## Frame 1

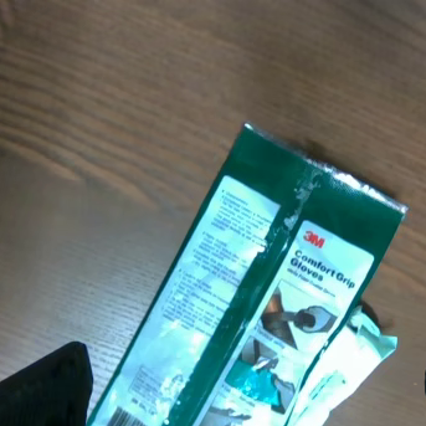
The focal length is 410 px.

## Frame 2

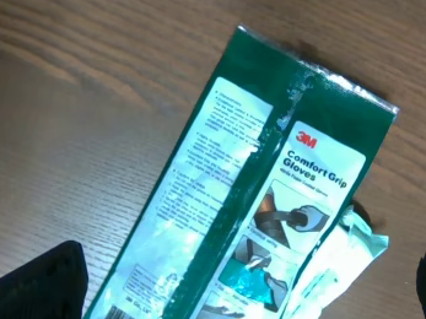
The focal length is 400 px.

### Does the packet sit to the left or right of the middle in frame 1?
right

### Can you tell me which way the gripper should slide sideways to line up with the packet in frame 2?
right

